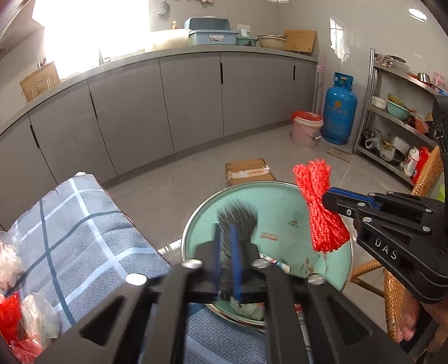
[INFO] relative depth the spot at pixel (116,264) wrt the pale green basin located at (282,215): -13.6 cm
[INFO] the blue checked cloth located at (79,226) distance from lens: 20.6 cm
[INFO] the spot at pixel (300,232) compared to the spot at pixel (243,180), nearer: The spot at pixel (300,232)
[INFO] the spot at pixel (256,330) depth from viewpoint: 12.7 cm
